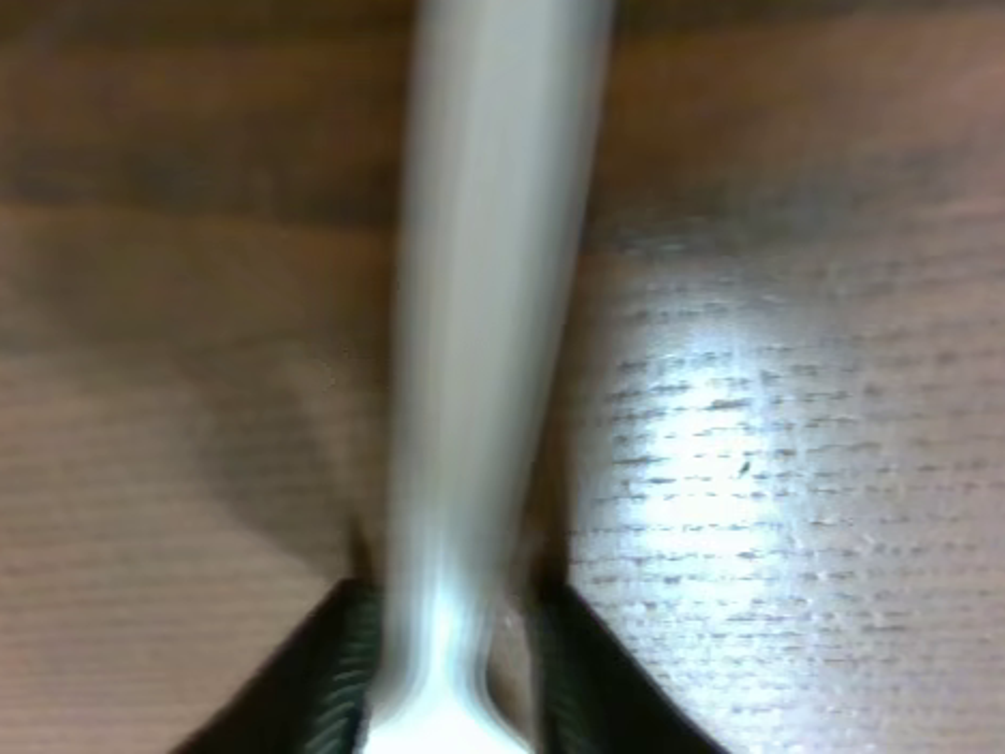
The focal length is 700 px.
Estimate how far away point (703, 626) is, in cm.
9.3
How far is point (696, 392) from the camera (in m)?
0.073
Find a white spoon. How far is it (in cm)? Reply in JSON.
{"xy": [514, 33], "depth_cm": 5.5}
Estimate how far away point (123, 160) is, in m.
0.065
